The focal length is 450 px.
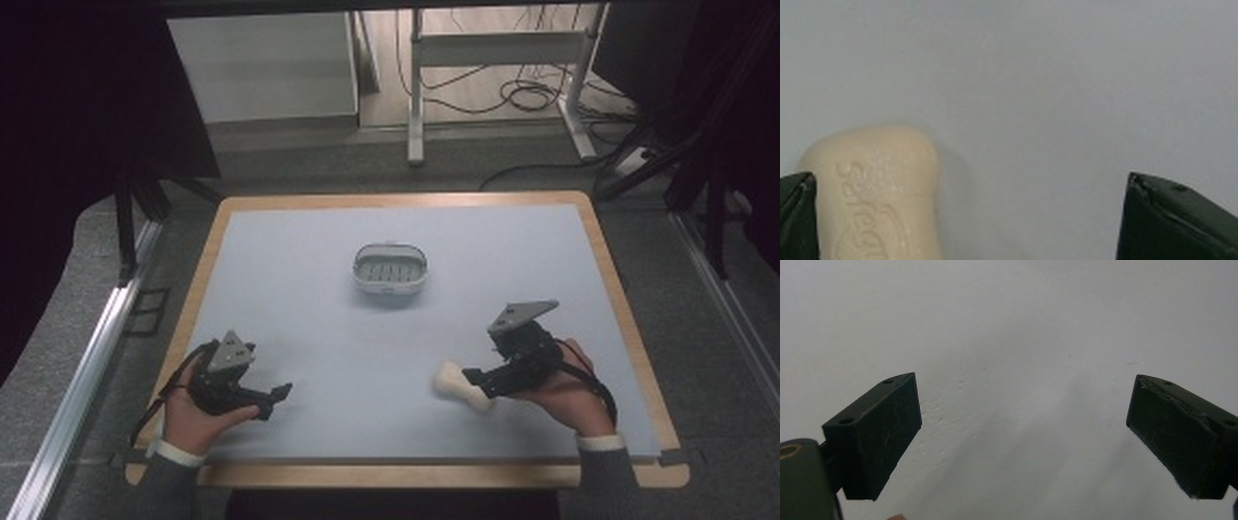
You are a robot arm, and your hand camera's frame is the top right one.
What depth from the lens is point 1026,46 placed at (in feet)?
0.699

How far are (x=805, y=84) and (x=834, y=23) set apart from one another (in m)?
0.035

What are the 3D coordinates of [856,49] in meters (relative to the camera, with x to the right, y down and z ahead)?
(-0.070, -0.037, 0.199)

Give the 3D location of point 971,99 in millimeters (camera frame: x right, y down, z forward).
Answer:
(-17, -13, 195)

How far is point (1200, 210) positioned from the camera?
0.086m

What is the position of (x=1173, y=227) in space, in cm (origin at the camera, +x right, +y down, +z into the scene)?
(2.9, 1.8, 8.5)

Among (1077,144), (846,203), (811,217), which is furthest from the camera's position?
(1077,144)

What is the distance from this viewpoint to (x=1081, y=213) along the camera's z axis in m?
0.178

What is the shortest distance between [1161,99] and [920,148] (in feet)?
0.370

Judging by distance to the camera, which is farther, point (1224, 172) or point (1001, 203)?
point (1224, 172)

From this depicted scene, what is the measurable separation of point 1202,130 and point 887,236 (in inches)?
5.61

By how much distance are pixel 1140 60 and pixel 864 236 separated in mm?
149

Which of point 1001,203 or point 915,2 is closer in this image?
point 1001,203

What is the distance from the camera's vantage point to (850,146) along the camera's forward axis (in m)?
0.144

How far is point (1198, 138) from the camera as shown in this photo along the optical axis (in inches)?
7.98

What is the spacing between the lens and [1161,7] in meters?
0.235

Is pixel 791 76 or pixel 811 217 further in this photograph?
pixel 791 76

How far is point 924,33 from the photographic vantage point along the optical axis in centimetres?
20.8

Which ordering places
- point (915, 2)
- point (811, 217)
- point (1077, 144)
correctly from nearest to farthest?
point (811, 217)
point (1077, 144)
point (915, 2)

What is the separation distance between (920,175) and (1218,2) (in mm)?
177

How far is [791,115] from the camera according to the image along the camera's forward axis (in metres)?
0.178

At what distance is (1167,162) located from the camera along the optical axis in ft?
0.639
